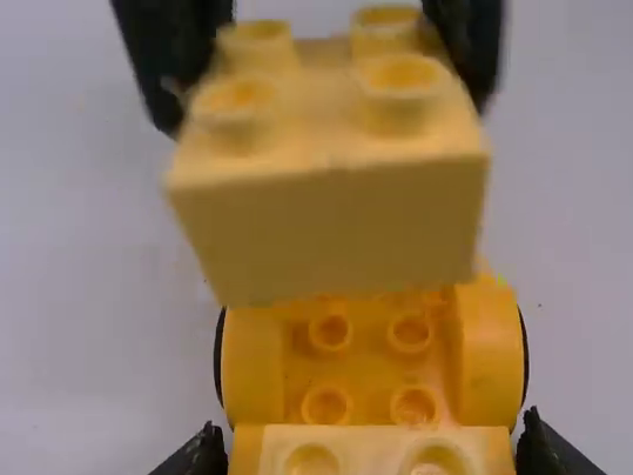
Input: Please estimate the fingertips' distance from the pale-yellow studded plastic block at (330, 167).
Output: Measured at the fingertips, my distance to the pale-yellow studded plastic block at (330, 167) is 6.7 cm.
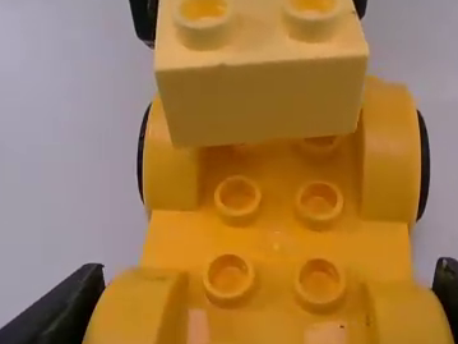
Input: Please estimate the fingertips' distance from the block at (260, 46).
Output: Measured at the fingertips, my distance to the block at (260, 46) is 4.7 cm.
